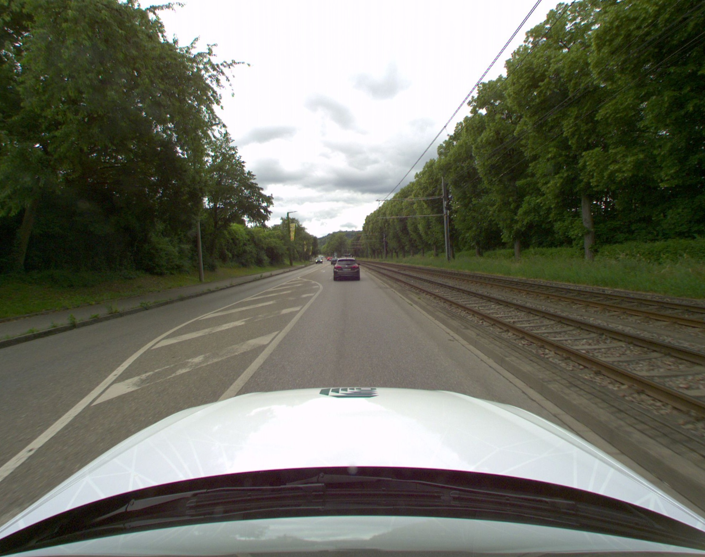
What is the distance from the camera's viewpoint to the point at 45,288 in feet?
44.7

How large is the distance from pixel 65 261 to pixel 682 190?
2748 centimetres

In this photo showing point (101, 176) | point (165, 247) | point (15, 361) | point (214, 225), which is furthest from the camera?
point (214, 225)

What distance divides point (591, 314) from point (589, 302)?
2003mm

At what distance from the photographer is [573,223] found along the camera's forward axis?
847 inches

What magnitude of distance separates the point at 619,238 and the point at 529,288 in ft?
27.0

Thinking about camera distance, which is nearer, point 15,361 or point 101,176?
point 15,361

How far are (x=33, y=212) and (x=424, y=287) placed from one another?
17055 mm

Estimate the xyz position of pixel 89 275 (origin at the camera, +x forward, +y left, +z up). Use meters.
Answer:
(15.94, 12.33, 0.16)

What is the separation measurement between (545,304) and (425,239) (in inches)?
1697

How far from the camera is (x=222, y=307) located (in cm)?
1178

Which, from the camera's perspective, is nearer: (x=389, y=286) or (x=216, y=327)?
(x=216, y=327)

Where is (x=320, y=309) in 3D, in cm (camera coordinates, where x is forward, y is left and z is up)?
(1040, 97, -90)

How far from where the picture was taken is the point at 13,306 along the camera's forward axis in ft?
36.4

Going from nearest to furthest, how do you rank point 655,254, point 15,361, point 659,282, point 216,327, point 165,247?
point 15,361 → point 216,327 → point 659,282 → point 655,254 → point 165,247

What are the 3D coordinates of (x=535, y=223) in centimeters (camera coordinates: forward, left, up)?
(2511, -1312, 398)

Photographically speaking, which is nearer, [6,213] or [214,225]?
[6,213]

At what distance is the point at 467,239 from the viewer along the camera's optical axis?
41.0 m

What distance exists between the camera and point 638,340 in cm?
603

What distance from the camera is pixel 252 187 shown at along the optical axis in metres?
30.2

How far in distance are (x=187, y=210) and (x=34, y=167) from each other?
7043 mm

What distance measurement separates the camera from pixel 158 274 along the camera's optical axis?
22.1 m

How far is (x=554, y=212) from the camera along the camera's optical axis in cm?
2234
